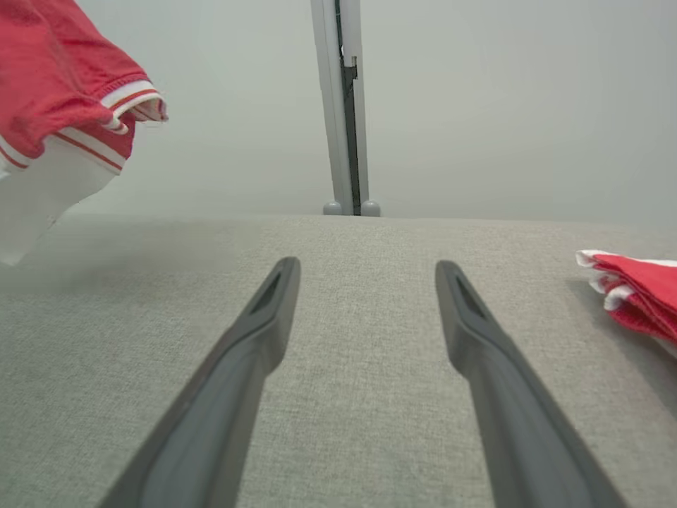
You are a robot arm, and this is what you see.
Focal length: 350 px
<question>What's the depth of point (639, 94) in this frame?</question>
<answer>I'd say 47.9 cm.</answer>
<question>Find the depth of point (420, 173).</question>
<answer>It's about 63.3 cm away.</answer>
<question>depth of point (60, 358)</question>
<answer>Looks like 24.2 cm.</answer>
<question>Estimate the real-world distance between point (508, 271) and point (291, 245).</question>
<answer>About 19.8 cm, straight-line.</answer>
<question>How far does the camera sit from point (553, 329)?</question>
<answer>21.4 cm, roughly.</answer>
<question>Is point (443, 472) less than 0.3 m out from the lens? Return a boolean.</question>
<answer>true</answer>
